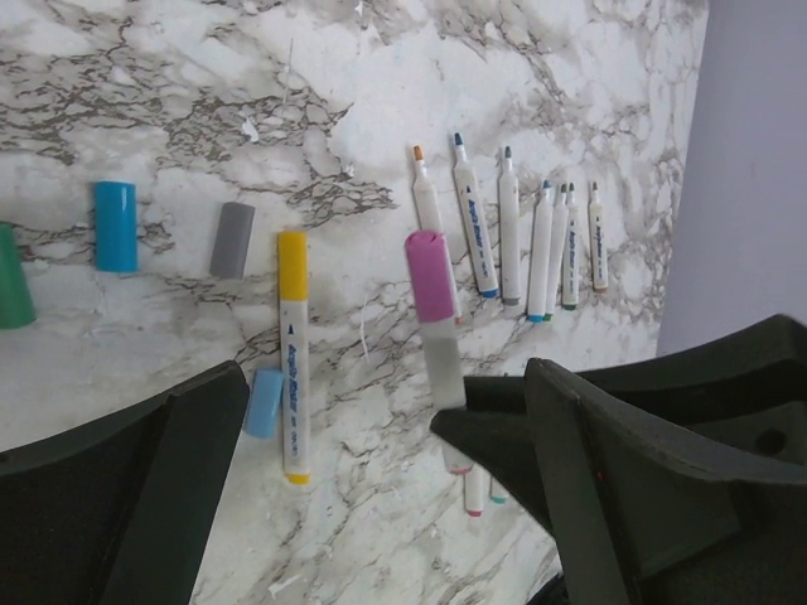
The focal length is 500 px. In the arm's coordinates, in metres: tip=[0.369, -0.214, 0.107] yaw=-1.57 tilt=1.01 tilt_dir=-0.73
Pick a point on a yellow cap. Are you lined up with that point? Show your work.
Yellow cap: at (293, 255)
Where the gripper would land if lowered vertically: (231, 324)
Gap right in the picture ≈ 0.027 m
Gap up in the picture ≈ 0.028 m
Picture right, in the arm's axes = (cos(yaw), sin(yaw)) = (cos(-1.57), sin(-1.57)) = (0.001, -1.000)
Picture up, in the arm's axes = (-sin(yaw), cos(yaw)) = (1.000, 0.001)
Move = gap right × picture right + gap up × picture up = 0.027 × (0.001, -1.000) + 0.028 × (1.000, 0.001) = (0.028, -0.027) m
Target = tip + move = (0.369, -0.214) + (0.028, -0.027) = (0.397, -0.241) m
Length of the move = √(0.028² + (-0.027)²) = 0.039 m
Lined up (within 0.02 m)? 0.039 ≥ 0.02, so no
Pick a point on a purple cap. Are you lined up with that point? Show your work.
Purple cap: at (426, 257)
Where the gripper would land if lowered vertically: (231, 324)
Gap right in the picture ≈ 0.019 m
Gap up in the picture ≈ 0.032 m
Picture right, in the arm's axes = (cos(yaw), sin(yaw)) = (cos(-1.57), sin(-1.57)) = (0.001, -1.000)
Picture up, in the arm's axes = (-sin(yaw), cos(yaw)) = (1.000, 0.001)
Move = gap right × picture right + gap up × picture up = 0.019 × (0.001, -1.000) + 0.032 × (1.000, 0.001) = (0.032, -0.019) m
Target = tip + move = (0.369, -0.214) + (0.032, -0.019) = (0.401, -0.233) m
Length of the move = √(0.032² + (-0.019)²) = 0.037 m
Lined up (within 0.02 m)? 0.037 ≥ 0.02, so no
